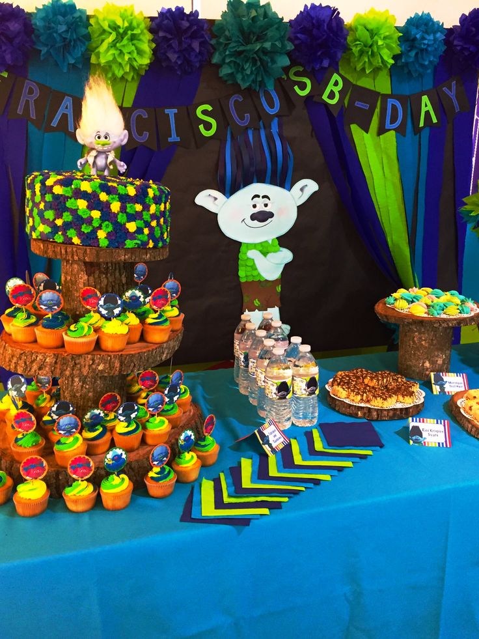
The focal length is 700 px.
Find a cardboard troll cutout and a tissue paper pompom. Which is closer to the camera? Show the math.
Cardboard troll cutout: pixel (260, 236), depth: about 234.2 cm
Tissue paper pompom: pixel (181, 40), depth: about 203.4 cm
Comparison: 203.4 < 234.2
Answer: tissue paper pompom
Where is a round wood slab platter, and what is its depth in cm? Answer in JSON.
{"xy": [373, 411], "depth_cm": 179.4}
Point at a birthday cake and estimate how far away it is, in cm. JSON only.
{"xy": [97, 211], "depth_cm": 140.6}
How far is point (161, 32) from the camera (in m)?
2.013
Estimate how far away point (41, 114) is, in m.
2.045
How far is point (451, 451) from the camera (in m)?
1.657
